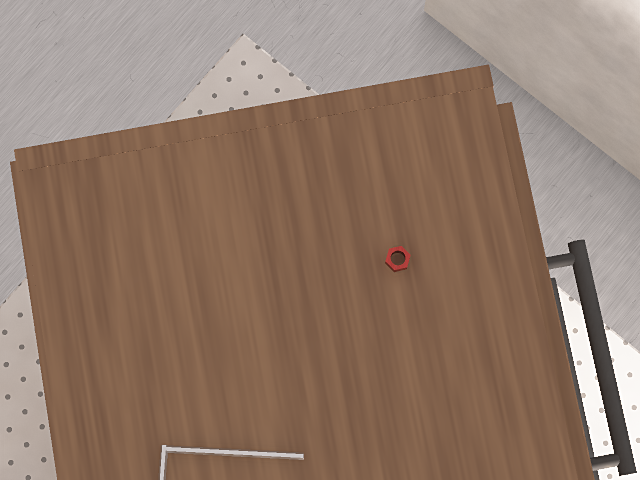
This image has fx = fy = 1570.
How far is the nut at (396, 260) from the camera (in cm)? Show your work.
Actual size ≈ 1.5 cm
Edge pixels: (394, 271), (401, 246)
Size in pixels = √((401 - 394)² + (271 - 246)²) = 26 px
Distance from the camera = focal length · actual size / size in pixels = 1570 · 1.5 / 26 = 90.6 cm
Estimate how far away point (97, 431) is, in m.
0.883
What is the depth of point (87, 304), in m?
0.898
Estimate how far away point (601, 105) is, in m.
1.850
